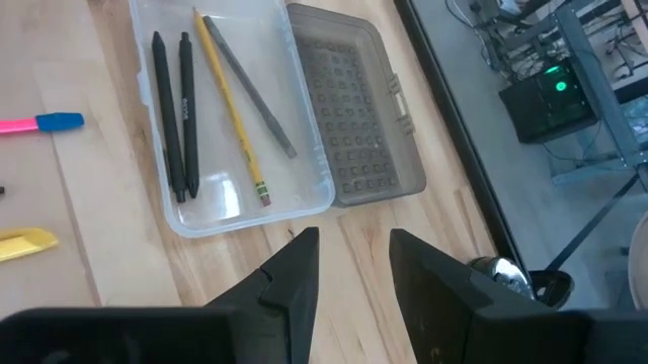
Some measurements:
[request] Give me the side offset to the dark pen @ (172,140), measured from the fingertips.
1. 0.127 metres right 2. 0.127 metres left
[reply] 2. 0.127 metres left
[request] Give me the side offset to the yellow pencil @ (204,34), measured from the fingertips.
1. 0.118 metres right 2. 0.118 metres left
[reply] 2. 0.118 metres left
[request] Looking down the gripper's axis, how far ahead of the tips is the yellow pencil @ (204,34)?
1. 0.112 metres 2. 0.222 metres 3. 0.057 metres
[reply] 2. 0.222 metres
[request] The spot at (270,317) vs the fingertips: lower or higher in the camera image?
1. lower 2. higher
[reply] 1. lower
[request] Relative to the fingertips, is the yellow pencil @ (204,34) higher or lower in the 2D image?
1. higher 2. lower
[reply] 1. higher
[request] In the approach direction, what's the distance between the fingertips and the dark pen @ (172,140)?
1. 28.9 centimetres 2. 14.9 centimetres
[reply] 2. 14.9 centimetres
